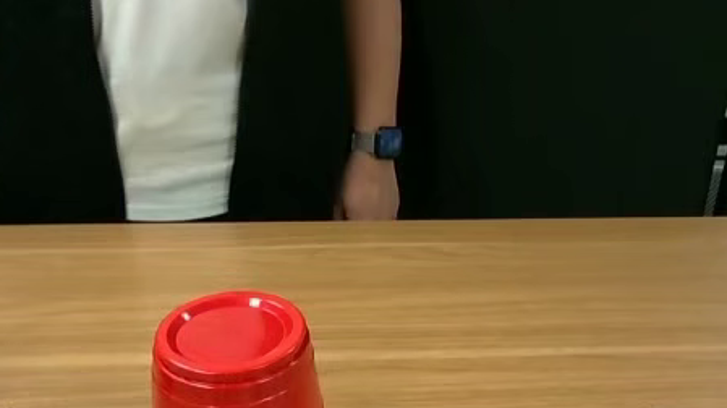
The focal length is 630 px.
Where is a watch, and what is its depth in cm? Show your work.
Position in the image: (381, 143)
Edges: (352, 143), (402, 143)
Apparent size = 402 - 352 = 50 px
Physical size ≈ 5.5 cm
Distance = focal length · physical size / apparent size = 630 · 5.5 / 50 = 69.3 cm
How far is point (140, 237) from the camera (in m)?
0.618
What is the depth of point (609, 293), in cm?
50.7
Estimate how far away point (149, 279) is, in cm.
53.8
